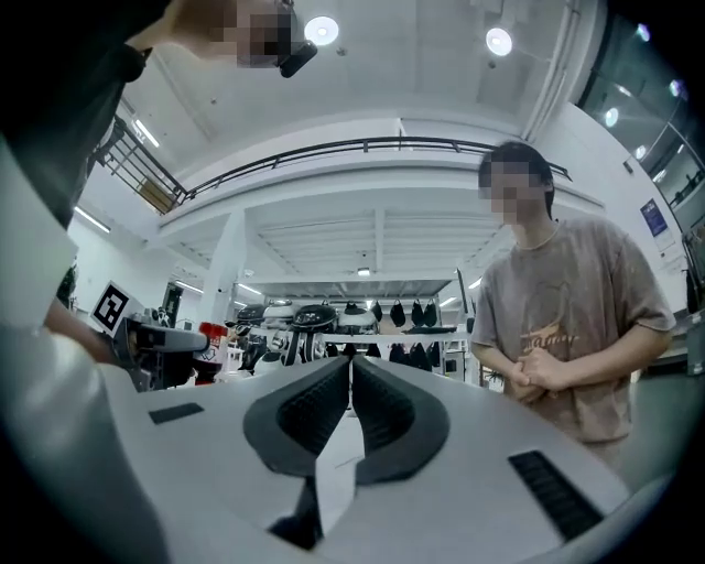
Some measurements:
[request] How far from the camera would you say point (304,297) is?
[reply] Approximately 181 cm.
[request] Which object lies further away from the lens, point (346,236) or point (256,203)?
[reply] Farther: point (346,236)
[request] please estimate depth for point (202,252)
[reply] That's 286 cm.
[request] Along the viewing direction, how far away is point (322,249)?
[reply] Estimated at 285 cm.
[request] Compute the norm of the vector from point (323,331) to point (256,203).
[reply] Somewhere around 147 cm.
[request] the depth at point (323,331)?
[reply] Approximately 111 cm.
[request] is the camera less than 300 cm away from point (335,216)
[reply] Yes
